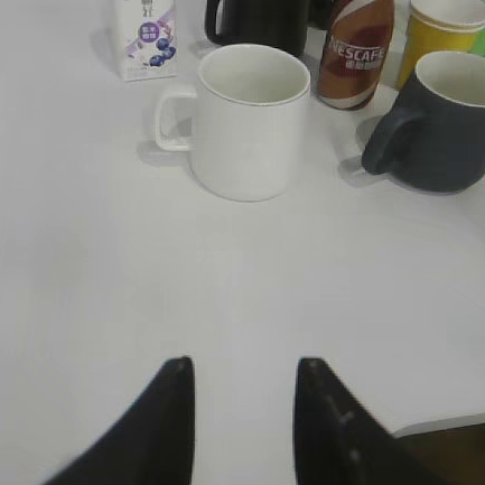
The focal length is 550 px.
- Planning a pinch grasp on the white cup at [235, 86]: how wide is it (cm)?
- Around 11.4 cm across.
